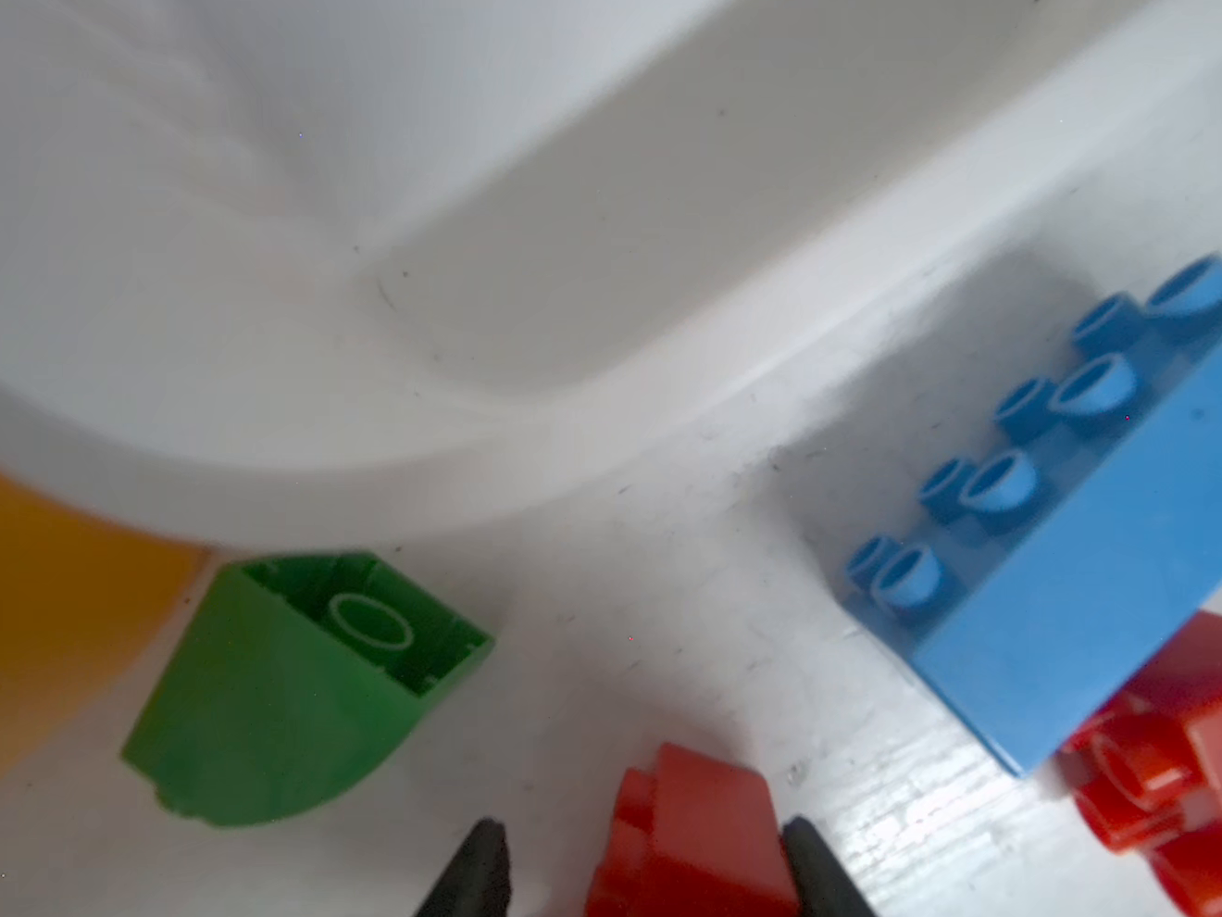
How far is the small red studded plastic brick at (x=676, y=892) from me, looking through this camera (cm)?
7.7 centimeters
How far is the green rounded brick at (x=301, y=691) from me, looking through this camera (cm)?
8.3 centimeters
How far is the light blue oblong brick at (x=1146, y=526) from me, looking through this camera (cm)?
7.2 centimeters
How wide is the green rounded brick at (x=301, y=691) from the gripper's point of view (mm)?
31 millimeters
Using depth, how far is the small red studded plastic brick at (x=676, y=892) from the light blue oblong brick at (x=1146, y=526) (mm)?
69 millimeters
